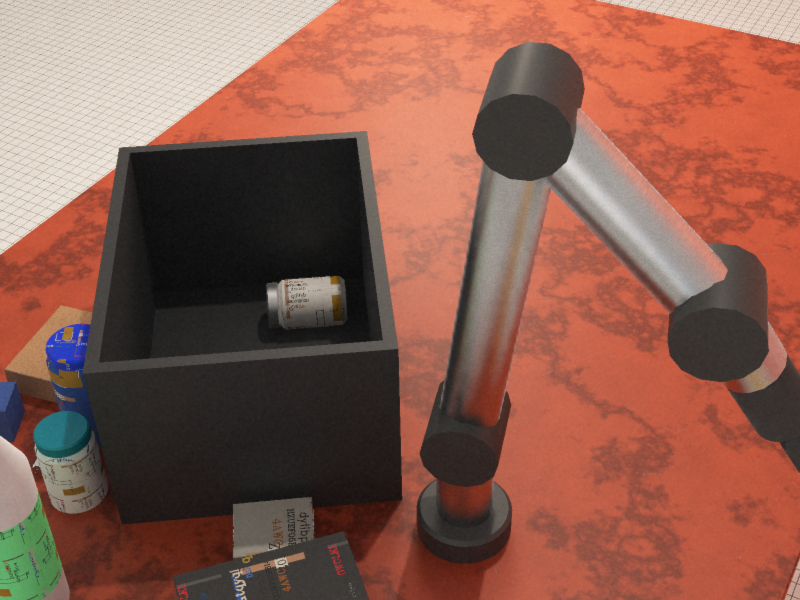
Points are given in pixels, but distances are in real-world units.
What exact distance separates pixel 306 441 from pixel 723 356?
1.517 feet

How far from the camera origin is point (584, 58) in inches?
79.68

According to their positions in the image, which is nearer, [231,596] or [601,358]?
[231,596]

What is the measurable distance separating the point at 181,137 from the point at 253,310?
455 millimetres

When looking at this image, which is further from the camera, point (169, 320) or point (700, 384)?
point (169, 320)

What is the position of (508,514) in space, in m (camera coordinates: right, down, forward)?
(0.112, 0.220, 1.210)

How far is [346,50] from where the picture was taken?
2.062 m

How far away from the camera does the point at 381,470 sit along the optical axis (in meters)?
1.238

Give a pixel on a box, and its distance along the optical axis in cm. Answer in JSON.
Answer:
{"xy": [271, 525], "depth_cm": 121.1}

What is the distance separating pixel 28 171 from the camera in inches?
131.28

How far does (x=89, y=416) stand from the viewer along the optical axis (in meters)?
1.294

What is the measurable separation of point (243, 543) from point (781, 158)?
1.042 m

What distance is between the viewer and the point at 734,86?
194.1 cm

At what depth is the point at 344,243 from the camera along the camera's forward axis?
1.526 metres

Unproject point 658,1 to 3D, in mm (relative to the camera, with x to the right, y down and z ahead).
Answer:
(899, -1038, 4092)

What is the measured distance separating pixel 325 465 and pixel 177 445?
154 mm

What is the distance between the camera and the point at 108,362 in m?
1.123

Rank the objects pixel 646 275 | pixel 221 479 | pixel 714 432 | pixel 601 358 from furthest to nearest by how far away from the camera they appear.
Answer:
pixel 601 358, pixel 714 432, pixel 221 479, pixel 646 275
